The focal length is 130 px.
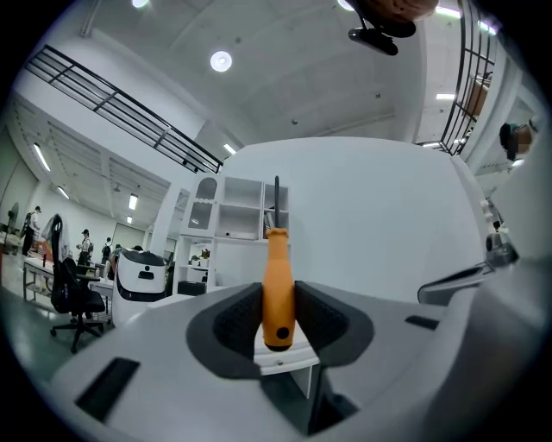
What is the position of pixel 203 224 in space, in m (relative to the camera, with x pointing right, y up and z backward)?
(-0.631, -0.027, -1.009)

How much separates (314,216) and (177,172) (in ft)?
8.15

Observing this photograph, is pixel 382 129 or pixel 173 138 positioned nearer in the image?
pixel 173 138

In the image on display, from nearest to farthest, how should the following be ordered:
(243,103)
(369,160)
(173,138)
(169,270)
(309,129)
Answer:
(369,160) → (169,270) → (173,138) → (243,103) → (309,129)

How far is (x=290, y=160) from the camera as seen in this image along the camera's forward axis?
6.218 feet

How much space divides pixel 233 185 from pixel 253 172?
40.17 inches

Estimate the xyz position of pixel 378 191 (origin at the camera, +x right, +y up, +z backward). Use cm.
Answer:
(105.1, 32.1, -115.1)

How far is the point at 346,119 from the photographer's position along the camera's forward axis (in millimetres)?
3895

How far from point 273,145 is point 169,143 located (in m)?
2.15

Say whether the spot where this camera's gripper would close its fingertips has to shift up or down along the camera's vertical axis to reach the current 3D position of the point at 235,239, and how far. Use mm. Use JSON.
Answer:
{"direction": "down", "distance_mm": 96}

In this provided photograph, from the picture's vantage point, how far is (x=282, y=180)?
182.4cm

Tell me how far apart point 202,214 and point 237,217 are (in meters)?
0.39

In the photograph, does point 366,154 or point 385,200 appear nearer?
point 385,200

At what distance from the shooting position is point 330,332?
62 millimetres

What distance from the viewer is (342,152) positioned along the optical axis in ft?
4.90

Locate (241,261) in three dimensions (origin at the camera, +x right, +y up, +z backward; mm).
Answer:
(-502, -538, -1694)

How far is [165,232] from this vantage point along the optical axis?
168.0 centimetres

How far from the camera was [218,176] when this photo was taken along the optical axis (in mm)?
1181

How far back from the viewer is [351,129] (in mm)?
4282

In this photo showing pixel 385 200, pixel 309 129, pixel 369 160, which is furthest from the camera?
pixel 309 129

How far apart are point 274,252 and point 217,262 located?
2.10 metres

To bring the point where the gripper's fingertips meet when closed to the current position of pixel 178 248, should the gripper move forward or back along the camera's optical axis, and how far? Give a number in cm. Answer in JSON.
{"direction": "forward", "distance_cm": 78.9}

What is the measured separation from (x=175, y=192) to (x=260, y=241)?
194.9cm

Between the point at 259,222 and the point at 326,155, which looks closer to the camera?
the point at 259,222

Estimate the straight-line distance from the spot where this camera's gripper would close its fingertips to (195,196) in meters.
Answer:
1.24

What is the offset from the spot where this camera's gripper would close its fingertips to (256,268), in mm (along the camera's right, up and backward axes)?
(-274, -524, -1446)

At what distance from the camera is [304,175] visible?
5.478ft
